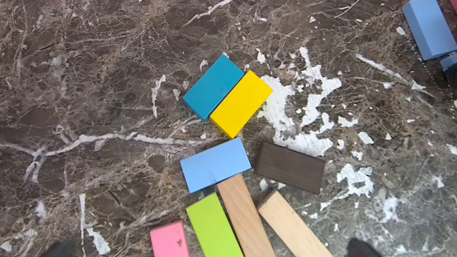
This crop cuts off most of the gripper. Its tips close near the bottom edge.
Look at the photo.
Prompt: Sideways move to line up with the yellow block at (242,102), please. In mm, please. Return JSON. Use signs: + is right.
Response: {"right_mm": 33}

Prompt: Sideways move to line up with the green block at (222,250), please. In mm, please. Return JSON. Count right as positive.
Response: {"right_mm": 12}

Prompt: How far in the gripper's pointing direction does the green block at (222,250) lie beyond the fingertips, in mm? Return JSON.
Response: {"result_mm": 107}

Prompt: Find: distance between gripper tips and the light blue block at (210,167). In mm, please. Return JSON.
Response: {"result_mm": 179}

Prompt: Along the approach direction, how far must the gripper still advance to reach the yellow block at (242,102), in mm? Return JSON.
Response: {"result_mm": 190}

